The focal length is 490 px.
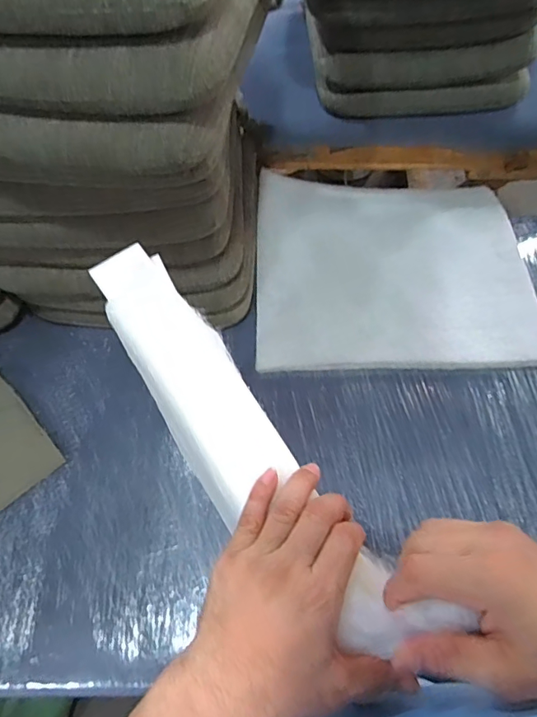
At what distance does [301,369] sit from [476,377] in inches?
12.92

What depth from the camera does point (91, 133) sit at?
50.5cm

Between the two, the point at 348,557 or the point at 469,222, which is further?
the point at 469,222

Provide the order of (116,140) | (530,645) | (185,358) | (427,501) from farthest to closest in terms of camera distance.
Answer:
1. (427,501)
2. (116,140)
3. (185,358)
4. (530,645)

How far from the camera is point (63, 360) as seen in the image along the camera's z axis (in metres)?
0.94

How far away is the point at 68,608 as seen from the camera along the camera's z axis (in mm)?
738

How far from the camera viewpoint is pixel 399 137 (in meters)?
1.08

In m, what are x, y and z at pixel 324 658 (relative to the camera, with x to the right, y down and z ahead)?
(0.035, 0.186, 0.303)

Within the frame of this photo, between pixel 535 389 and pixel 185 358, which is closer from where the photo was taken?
pixel 185 358

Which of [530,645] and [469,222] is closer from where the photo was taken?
[530,645]

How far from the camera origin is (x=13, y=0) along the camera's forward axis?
42.7 cm

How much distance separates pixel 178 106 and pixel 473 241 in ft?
2.41

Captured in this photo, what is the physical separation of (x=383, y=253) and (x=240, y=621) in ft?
2.77

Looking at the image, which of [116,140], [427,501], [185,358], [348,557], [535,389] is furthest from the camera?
[535,389]

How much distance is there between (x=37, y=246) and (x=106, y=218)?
154 mm

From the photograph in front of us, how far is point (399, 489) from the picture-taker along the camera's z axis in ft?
2.67

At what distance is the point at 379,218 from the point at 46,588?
0.94 metres

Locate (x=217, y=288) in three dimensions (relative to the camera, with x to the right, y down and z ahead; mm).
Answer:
(-89, -121, 845)

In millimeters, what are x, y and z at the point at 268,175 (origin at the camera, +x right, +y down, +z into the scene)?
(-1, -414, 1106)

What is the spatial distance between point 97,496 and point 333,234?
698mm

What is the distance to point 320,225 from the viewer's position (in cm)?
106.7

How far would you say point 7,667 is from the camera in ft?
2.31

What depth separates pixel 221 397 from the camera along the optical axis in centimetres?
41.3
